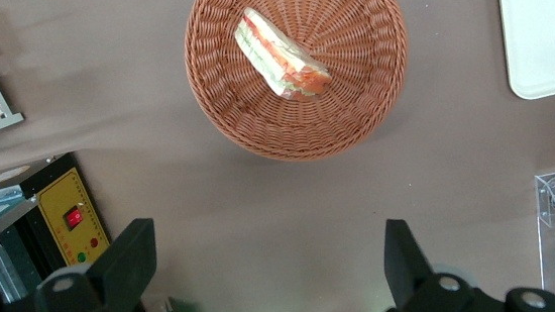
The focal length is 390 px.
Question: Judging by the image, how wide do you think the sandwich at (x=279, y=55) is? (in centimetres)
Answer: about 5.7 cm

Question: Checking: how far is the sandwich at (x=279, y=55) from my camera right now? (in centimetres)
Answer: about 46.3 cm

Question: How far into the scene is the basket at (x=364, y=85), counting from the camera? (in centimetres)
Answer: about 56.1 cm

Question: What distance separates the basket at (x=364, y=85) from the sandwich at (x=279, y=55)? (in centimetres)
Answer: about 15.6 cm

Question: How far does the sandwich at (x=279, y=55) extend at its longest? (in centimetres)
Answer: about 14.0 cm

